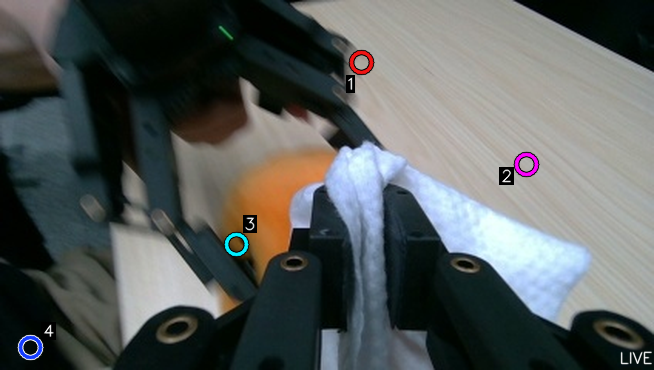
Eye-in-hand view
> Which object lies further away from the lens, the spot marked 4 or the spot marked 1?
The spot marked 1.
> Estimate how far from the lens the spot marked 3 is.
About 4.4 inches.
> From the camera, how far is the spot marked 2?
About 11.7 inches.
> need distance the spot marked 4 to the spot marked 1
About 15.5 inches.
